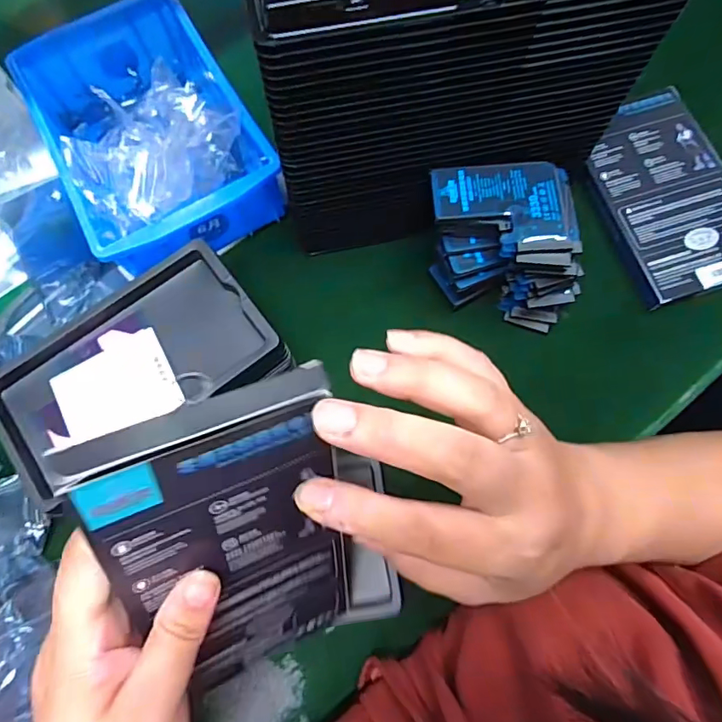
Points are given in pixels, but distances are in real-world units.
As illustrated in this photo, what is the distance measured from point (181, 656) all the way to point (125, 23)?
44.1 cm

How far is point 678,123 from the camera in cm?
38.0

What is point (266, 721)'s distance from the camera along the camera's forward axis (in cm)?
29.5

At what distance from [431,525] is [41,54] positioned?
44.0cm

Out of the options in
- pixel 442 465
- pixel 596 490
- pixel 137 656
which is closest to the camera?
pixel 442 465

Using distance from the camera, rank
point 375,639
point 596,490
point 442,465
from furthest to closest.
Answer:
point 375,639
point 596,490
point 442,465

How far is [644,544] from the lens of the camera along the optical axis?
23.5 centimetres

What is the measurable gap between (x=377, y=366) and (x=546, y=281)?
19.5cm

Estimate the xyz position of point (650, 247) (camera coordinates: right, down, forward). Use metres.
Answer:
(0.206, -0.082, 0.355)

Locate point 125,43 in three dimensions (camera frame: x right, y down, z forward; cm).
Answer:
(-19.0, -25.6, 39.5)

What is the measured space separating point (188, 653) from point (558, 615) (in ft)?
0.54

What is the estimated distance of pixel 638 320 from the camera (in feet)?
1.15

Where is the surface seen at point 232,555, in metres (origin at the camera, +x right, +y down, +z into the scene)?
(-0.054, 0.082, 0.212)

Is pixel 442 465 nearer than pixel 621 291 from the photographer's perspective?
Yes

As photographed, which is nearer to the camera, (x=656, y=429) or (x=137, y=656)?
(x=137, y=656)

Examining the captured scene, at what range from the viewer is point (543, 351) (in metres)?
0.35

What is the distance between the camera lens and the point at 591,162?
0.37 meters

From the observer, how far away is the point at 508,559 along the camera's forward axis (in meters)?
0.17

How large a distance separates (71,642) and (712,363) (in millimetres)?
395

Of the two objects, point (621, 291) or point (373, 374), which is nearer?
point (373, 374)

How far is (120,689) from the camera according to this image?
18.3cm

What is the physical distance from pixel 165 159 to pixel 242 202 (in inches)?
3.54

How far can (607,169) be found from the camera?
372mm
